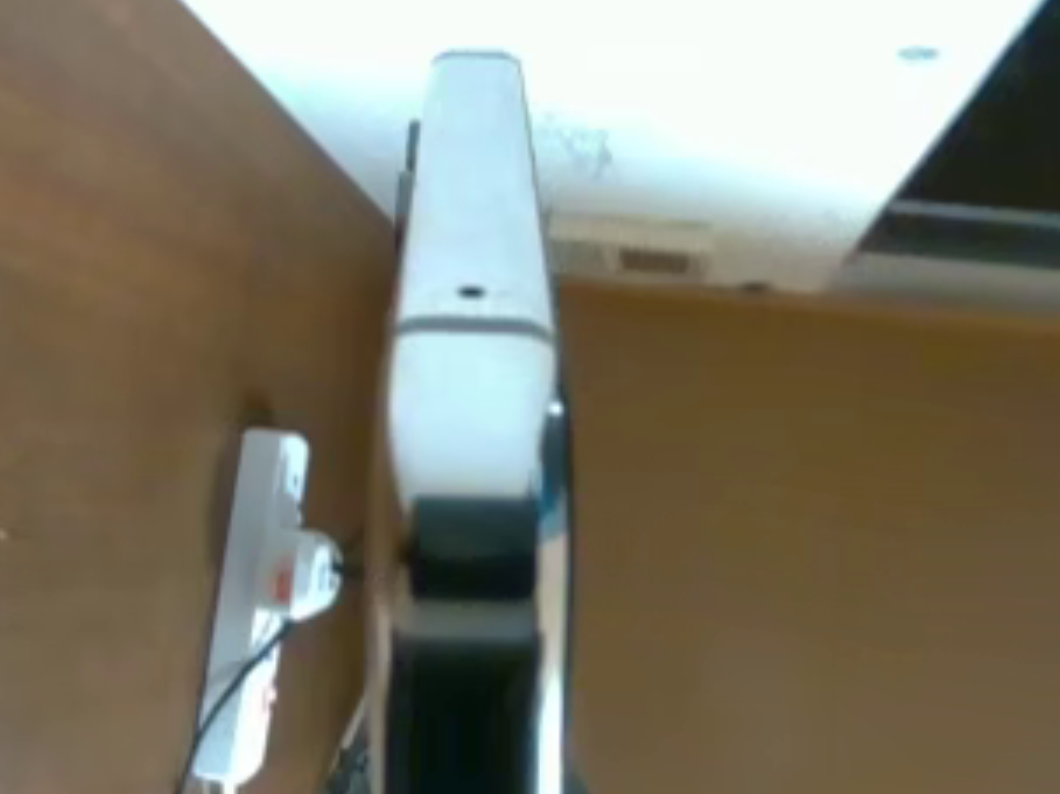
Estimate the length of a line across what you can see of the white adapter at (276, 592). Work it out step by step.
Physical span ~ 20.5 cm
Endpoints: (245, 781), (302, 439)
Span in pixels = sqrt((302 - 245)**2 + (781 - 439)**2) = 347 px
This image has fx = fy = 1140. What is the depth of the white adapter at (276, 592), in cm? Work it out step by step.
Depth = focal length * physical span / span in pixels = 1140 * 20.5 / 347 = 67.3 cm
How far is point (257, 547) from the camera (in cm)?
66.0
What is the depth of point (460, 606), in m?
0.061
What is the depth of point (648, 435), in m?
1.030
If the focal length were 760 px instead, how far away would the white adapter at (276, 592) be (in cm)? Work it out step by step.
Depth = focal length * physical span / span in pixels = 760 * 20.5 / 347 = 44.9 cm
